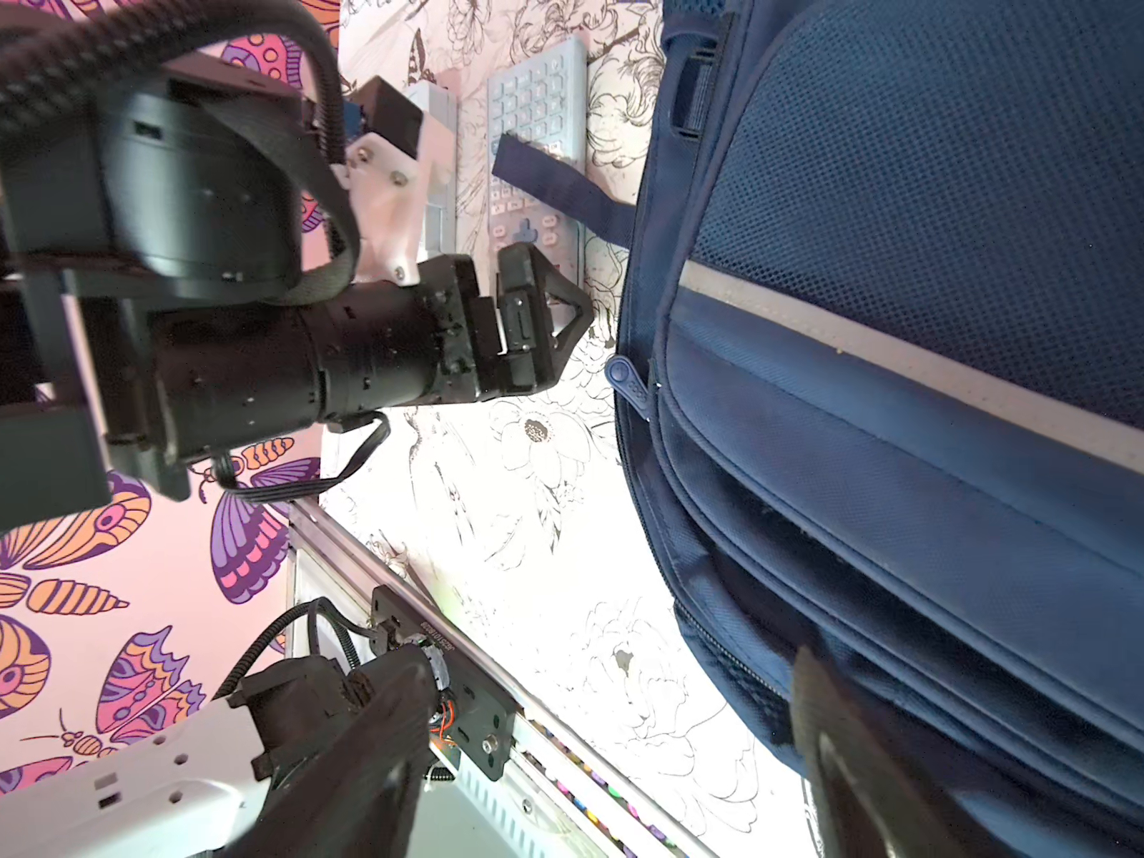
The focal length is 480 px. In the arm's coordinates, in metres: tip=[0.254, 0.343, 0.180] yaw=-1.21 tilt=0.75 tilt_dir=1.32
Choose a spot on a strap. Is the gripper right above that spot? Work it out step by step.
Strap: at (544, 176)
Spot straight below the gripper: (772, 566)
Gap right in the image ≈ -0.157 m
Gap up in the image ≈ 0.175 m
Image right, in the arm's axes = (cos(yaw), sin(yaw)) = (cos(-1.21), sin(-1.21)) = (0.353, -0.936)
Image up, in the arm's axes = (-sin(yaw), cos(yaw)) = (0.936, 0.353)
Move = gap right × image right + gap up × image up = -0.157 × (0.353, -0.936) + 0.175 × (0.936, 0.353) = (0.108, 0.209) m
Target = tip + move = (0.254, 0.343) + (0.108, 0.209) = (0.362, 0.552) m
Length of the move = √(0.108² + 0.209²) = 0.235 m
Lined up (within 0.02 m)? 0.235 ≥ 0.02, so no
